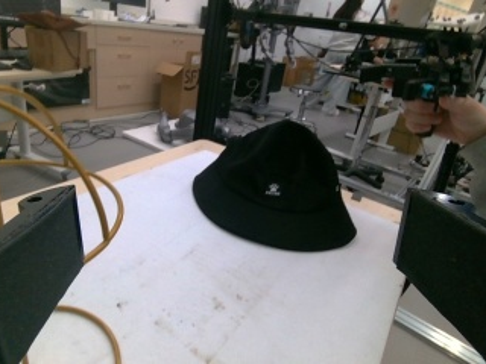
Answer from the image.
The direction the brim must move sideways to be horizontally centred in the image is left.
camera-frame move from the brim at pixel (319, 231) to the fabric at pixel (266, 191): 3.3 in left, 2.5 in up and 1.2 in forward
